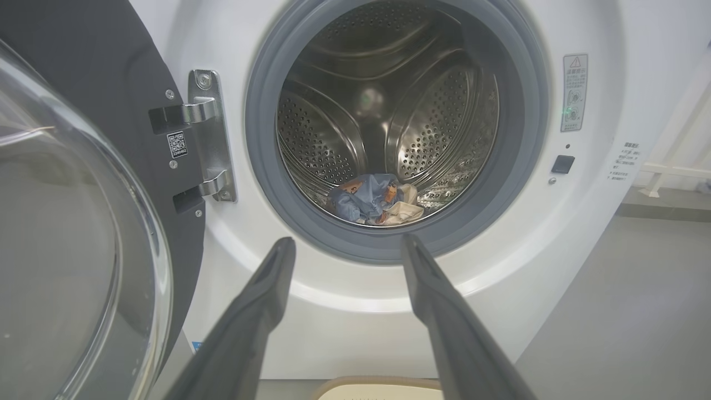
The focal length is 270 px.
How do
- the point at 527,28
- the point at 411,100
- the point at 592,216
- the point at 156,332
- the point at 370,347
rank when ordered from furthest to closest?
the point at 411,100 → the point at 370,347 → the point at 592,216 → the point at 527,28 → the point at 156,332

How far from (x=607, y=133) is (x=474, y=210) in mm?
167

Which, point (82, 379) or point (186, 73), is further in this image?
point (186, 73)

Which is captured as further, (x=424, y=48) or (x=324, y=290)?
(x=424, y=48)

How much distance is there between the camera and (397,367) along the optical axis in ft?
1.574

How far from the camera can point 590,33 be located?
0.250 m

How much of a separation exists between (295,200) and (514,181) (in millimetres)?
269

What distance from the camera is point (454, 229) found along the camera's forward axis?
0.369 metres

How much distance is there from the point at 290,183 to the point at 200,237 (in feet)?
0.390

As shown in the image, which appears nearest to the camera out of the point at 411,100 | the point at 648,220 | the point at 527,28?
the point at 527,28

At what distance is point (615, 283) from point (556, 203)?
768 mm

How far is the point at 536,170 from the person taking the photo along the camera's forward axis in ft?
1.062

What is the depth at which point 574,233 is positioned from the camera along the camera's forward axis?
0.347 meters

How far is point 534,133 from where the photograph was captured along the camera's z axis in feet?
0.975

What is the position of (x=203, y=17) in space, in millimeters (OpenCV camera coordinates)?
(-134, -155, 232)

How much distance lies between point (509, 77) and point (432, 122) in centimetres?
36.1

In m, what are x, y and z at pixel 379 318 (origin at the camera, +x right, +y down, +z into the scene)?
(0.038, 0.192, 0.414)

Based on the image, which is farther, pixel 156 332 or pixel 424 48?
pixel 424 48

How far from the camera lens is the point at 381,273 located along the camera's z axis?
396 mm

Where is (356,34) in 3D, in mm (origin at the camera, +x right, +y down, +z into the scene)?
(4, -318, 539)

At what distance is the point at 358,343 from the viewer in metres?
0.442

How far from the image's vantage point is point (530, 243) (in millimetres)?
366

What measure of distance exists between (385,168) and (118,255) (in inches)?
22.54
